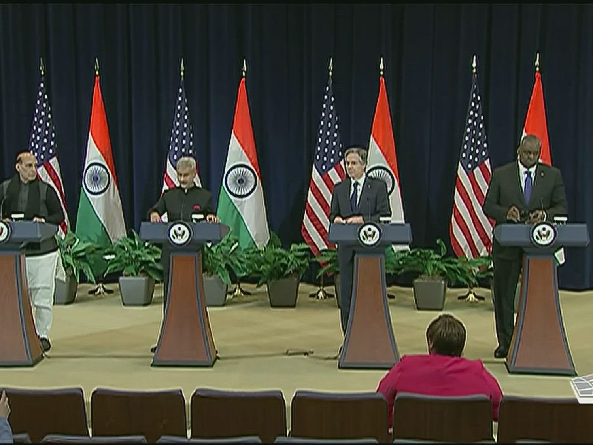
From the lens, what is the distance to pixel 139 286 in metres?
8.19

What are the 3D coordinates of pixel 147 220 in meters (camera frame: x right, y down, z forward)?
(-1.67, -0.02, 9.47)

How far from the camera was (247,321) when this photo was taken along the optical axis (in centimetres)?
746

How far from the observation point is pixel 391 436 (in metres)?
3.36

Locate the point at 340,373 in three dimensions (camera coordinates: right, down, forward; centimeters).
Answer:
(28, 97, 545)

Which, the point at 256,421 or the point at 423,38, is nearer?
the point at 256,421

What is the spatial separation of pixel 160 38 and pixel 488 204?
499 centimetres

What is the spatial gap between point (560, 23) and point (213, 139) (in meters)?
3.88

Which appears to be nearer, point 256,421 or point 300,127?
point 256,421

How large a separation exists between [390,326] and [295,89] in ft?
14.4

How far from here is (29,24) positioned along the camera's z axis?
30.8ft

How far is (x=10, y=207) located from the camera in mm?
5874

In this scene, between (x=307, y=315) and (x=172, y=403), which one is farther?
(x=307, y=315)

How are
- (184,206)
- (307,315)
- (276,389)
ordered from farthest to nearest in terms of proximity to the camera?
(307,315) → (184,206) → (276,389)

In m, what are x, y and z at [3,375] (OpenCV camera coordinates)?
(-1.86, 0.98, 5.35)

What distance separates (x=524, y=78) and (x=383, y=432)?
21.6 ft

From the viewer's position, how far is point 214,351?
5786mm

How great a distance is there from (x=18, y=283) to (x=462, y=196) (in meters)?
4.71

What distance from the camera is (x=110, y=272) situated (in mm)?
8747

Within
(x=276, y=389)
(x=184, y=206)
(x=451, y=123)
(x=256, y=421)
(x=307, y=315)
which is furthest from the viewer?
(x=451, y=123)

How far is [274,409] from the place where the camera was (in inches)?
131

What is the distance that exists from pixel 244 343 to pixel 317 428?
3.21m

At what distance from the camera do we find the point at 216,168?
9.30m
